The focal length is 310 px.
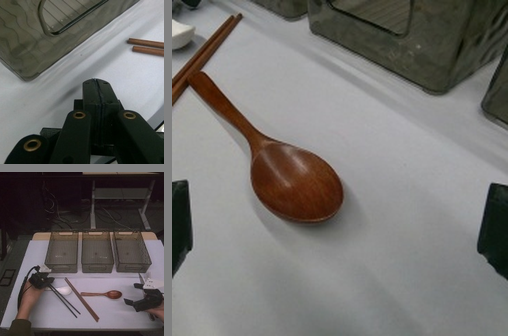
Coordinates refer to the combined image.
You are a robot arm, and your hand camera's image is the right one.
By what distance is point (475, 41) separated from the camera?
0.207 meters

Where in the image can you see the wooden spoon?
(290, 174)

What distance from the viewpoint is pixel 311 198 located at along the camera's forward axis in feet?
0.495

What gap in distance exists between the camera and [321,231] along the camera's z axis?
156 mm

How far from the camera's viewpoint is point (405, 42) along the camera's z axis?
8.46 inches

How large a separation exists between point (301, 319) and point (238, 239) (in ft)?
0.168

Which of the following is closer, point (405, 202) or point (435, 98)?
point (405, 202)

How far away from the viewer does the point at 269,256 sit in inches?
5.78

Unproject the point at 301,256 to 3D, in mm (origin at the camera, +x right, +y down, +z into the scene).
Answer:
(-19, 43, 147)

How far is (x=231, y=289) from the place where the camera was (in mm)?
137

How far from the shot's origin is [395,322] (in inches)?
5.08

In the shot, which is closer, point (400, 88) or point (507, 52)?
point (507, 52)

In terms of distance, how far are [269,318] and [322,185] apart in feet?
0.216

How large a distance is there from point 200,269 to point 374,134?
12.8 cm

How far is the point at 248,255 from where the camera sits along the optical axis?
14.7 centimetres

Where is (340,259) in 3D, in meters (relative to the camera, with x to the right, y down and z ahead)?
(0.000, 0.044, 0.146)

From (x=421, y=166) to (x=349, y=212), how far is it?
52 mm
